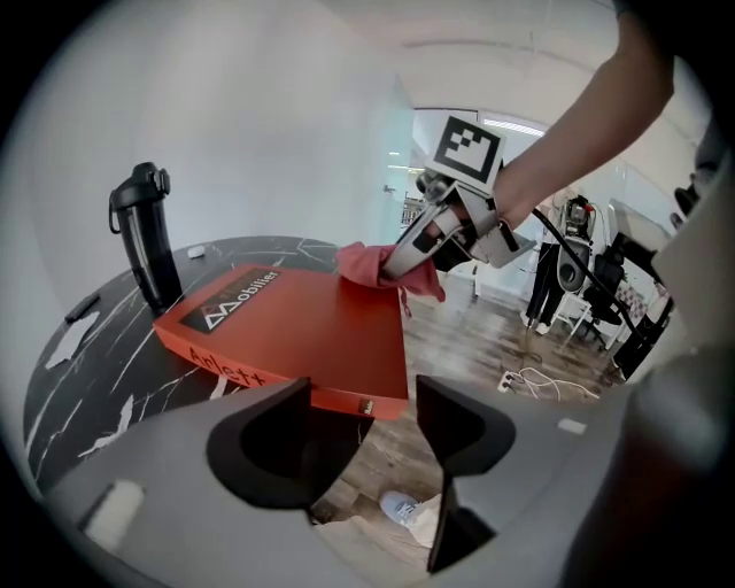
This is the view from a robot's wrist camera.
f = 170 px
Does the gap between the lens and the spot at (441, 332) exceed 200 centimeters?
No

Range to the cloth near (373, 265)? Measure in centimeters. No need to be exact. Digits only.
20

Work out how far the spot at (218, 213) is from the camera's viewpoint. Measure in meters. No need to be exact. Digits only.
0.63

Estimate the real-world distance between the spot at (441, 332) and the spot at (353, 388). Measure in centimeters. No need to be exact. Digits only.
131

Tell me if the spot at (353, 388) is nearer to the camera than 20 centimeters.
Yes

